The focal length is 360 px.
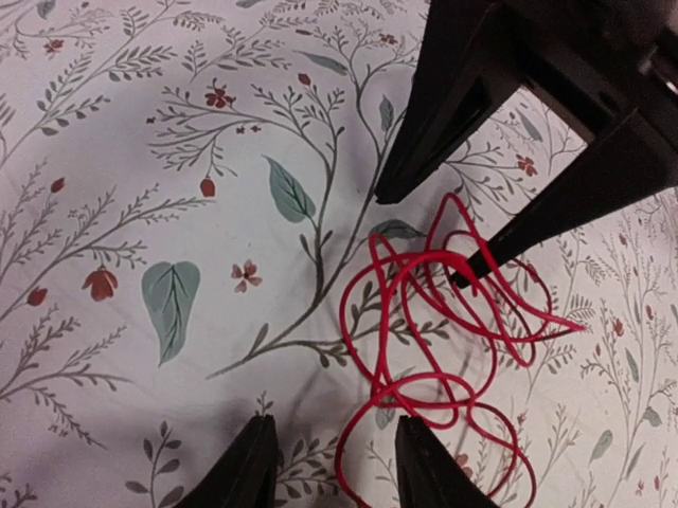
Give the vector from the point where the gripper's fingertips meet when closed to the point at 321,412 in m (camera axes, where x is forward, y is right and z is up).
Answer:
(0.011, -0.005, 0.001)

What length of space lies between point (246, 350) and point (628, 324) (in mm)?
222

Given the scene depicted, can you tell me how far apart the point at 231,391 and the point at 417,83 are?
107mm

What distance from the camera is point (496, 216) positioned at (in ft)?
0.555

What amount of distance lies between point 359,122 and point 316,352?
11.2 cm

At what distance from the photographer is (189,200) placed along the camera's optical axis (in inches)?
4.84

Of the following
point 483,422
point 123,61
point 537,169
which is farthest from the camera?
point 537,169

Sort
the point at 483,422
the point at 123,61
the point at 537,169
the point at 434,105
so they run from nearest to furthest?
the point at 434,105, the point at 483,422, the point at 123,61, the point at 537,169

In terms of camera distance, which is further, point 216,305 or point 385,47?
point 385,47

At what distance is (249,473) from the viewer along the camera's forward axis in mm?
65

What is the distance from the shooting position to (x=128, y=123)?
5.09 inches

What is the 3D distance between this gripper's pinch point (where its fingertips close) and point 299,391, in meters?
0.019

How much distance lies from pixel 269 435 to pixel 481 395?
0.269ft

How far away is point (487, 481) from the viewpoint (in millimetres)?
107

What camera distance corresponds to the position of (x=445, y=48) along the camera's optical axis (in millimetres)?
88

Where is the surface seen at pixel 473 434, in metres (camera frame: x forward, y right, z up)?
(0.115, 0.051, -0.068)

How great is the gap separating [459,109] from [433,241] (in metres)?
0.056

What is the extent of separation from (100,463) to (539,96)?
0.199 m

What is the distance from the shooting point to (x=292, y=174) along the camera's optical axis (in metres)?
0.142

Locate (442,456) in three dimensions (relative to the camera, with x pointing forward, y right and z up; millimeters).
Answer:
(68, 23, -46)

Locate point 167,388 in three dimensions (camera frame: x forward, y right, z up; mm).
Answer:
(94, -50, -41)

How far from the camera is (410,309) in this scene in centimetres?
13.0

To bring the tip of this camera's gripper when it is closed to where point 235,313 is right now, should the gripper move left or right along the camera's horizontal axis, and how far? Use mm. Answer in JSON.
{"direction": "left", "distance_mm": 32}

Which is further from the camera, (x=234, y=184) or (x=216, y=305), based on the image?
(x=234, y=184)

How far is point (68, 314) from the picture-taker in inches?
3.62

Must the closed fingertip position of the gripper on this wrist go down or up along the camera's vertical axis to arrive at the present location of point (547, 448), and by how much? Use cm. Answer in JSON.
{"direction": "down", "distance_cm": 3.3}
